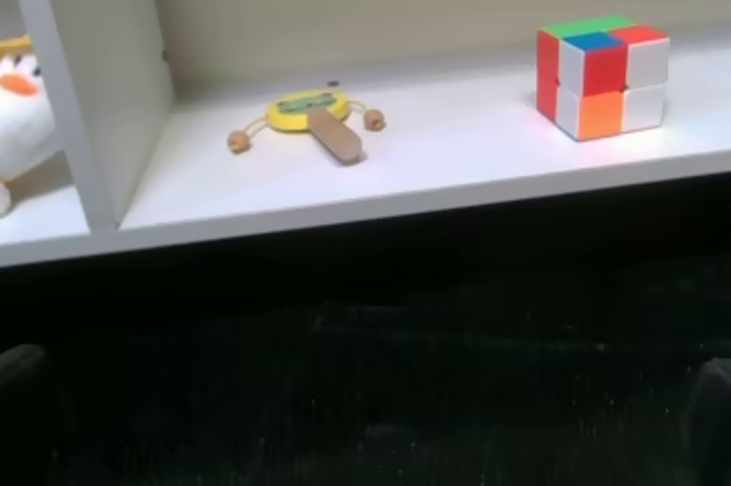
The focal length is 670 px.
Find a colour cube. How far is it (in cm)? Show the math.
Location: (604, 55)
Endpoints: (537, 77), (667, 77)
Size in the image = 667 − 537 = 130 px
Real size ≈ 6.7 cm
Distance from the camera = focal length × real size ÷ size in the image = 670 × 6.7 ÷ 130 = 34.5 cm
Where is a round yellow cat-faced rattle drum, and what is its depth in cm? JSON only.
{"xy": [310, 112], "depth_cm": 40.5}
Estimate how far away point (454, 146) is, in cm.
36.1
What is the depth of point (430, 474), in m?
0.288
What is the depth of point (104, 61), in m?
0.333
